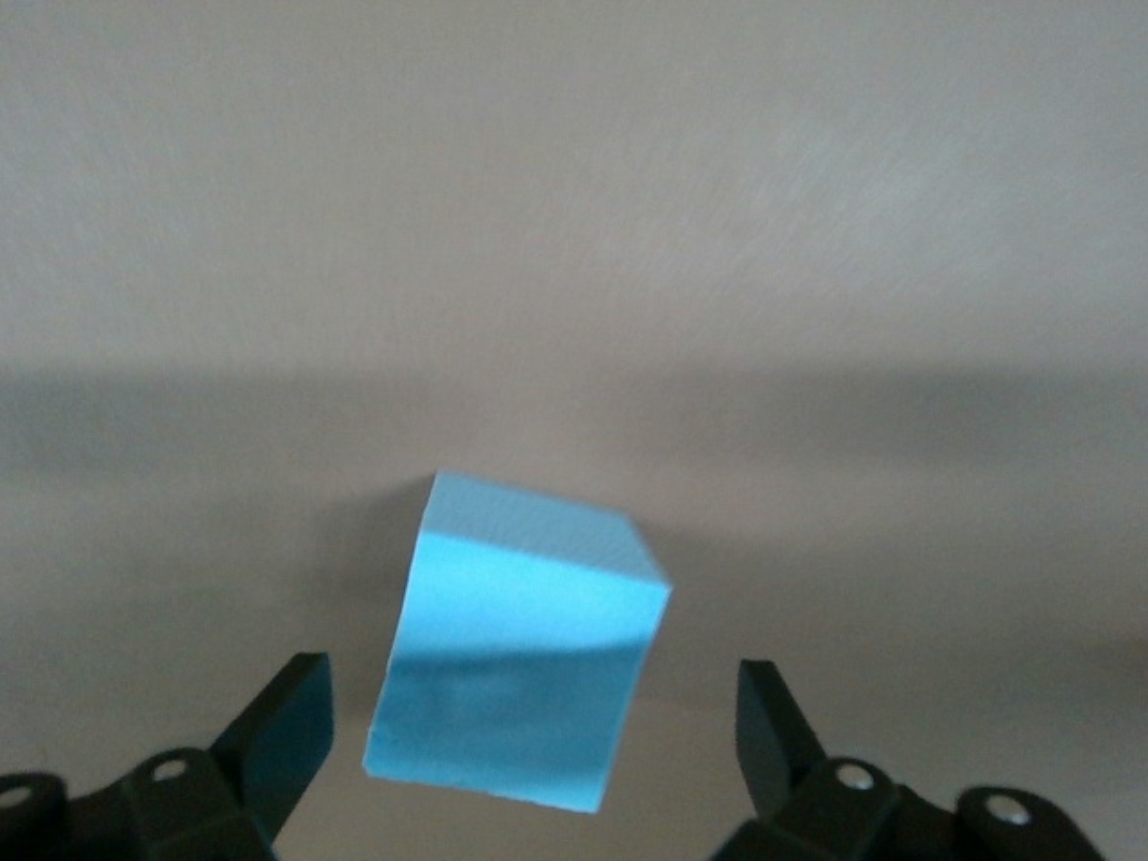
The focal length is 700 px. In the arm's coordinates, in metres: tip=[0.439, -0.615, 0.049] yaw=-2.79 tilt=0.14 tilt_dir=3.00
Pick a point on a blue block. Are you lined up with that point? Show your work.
Blue block: pixel (535, 600)
Spot straight below the gripper: (535, 701)
Offset right in the picture ≈ 0.001 m
Offset up in the picture ≈ 0.028 m
Picture right, in the arm's axes = (cos(yaw), sin(yaw)) = (cos(-2.79), sin(-2.79)) = (-0.939, -0.344)
Picture up, in the arm's axes = (-sin(yaw), cos(yaw)) = (0.344, -0.939)
Move = offset right × picture right + offset up × picture up = 0.001 × (-0.939, -0.344) + 0.028 × (0.344, -0.939) = (0.009, -0.027) m
Goal = tip + move = (0.439, -0.615) + (0.009, -0.027) = (0.448, -0.642) m
Distance to move = √(0.009² + (-0.027)²) = 0.028 m
Lined up (within 0.02 m)? 0.028 ≥ 0.02, so no
